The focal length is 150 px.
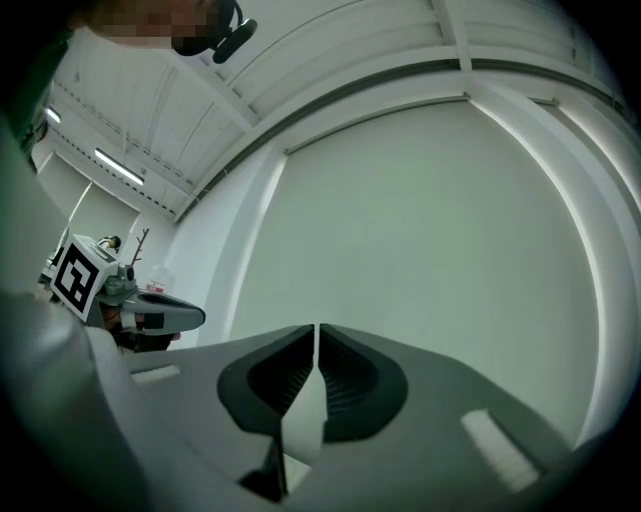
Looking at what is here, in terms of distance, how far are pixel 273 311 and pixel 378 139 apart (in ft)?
3.811

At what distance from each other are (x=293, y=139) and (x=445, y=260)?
1.580 m

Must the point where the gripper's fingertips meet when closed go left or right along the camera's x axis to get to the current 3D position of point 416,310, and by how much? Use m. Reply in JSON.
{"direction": "right", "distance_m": 0.295}

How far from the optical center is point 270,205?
3.478 ft

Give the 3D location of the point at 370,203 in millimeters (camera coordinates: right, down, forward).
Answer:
(225, -216, 631)

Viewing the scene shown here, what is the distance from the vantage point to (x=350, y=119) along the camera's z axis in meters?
1.031

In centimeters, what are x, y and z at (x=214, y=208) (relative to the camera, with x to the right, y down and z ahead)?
(-107.5, -45.5, 135.4)

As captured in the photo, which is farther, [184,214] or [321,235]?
[184,214]

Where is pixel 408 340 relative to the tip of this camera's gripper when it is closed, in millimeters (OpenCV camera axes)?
(264, 202, 257)

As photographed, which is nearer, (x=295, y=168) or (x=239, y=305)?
(x=239, y=305)

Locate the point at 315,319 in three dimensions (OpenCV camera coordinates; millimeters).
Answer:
(-11, 249, 532)

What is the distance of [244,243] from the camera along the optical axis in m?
0.924

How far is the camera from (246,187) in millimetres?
1036

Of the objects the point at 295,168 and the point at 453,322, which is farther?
the point at 295,168

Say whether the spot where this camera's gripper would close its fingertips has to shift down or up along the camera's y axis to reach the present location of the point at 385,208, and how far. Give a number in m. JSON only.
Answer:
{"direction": "up", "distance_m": 0.234}

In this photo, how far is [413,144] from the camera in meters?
0.646

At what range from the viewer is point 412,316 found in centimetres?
38.6

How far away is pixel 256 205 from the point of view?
103.6 centimetres

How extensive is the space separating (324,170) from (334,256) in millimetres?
636

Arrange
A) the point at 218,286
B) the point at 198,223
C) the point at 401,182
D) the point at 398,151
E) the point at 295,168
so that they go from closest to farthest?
the point at 401,182
the point at 398,151
the point at 218,286
the point at 295,168
the point at 198,223

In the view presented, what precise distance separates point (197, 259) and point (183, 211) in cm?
316.7

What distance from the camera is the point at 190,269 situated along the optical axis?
105.9 cm

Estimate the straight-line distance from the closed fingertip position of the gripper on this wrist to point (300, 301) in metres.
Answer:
0.517

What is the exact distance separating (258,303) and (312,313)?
0.323 meters

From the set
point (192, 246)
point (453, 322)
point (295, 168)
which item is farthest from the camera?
point (192, 246)

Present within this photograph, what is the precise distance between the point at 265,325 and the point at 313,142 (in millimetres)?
1490

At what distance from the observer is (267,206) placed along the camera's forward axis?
1.082m
